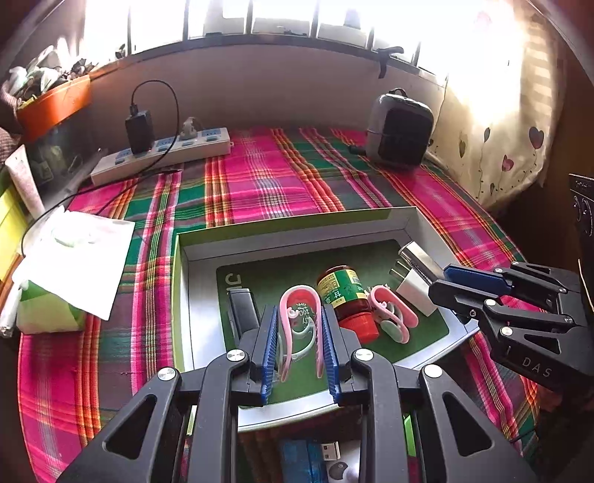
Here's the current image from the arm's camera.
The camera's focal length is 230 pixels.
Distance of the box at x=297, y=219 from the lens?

0.196 metres

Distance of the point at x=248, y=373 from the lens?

0.073 metres

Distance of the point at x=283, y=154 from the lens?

0.358 metres

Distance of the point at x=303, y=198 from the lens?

0.274 metres

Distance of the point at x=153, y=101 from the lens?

0.353 metres

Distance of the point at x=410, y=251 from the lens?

0.158 metres

